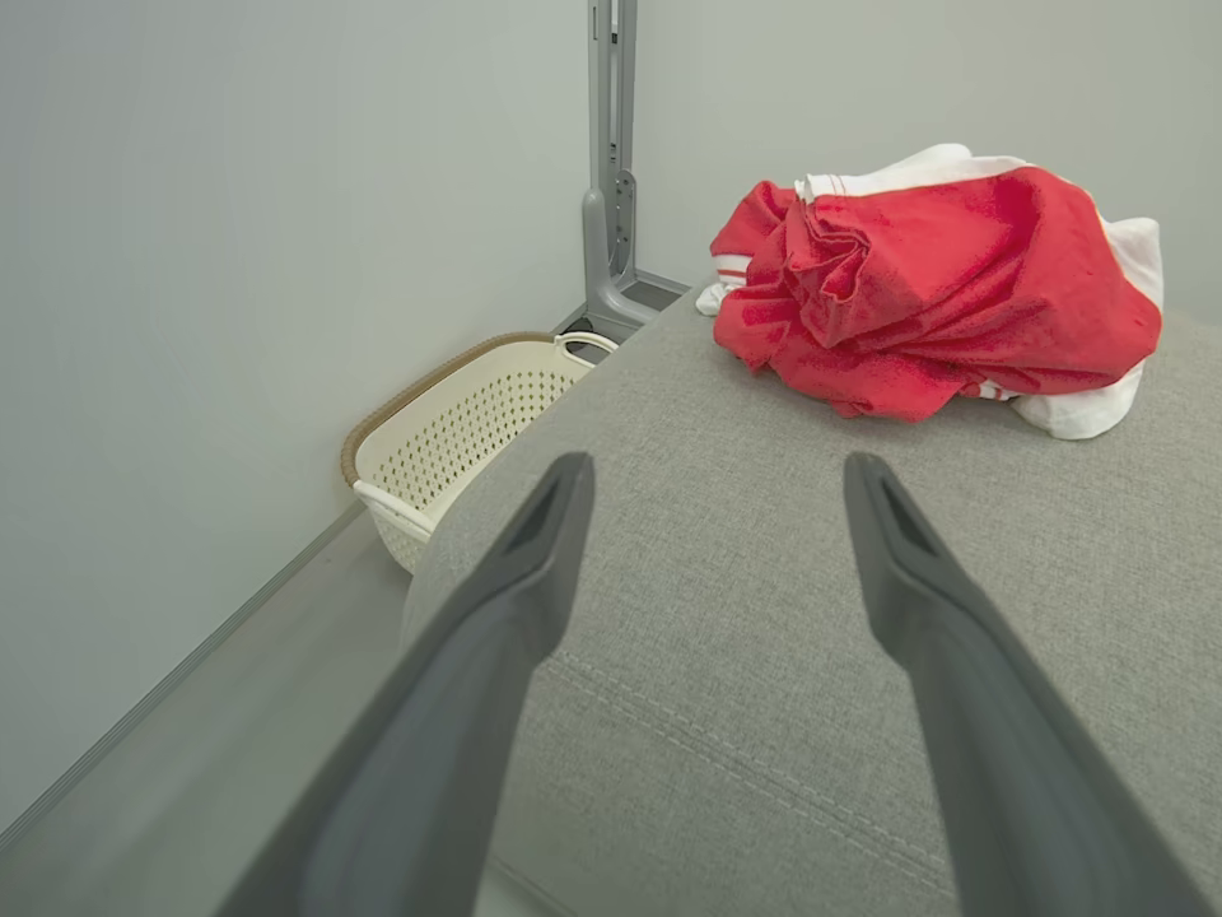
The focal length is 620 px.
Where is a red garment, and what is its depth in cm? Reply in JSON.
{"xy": [929, 294], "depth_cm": 27.8}
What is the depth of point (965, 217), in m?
0.314
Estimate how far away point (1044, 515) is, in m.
0.293
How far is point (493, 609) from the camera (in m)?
0.075
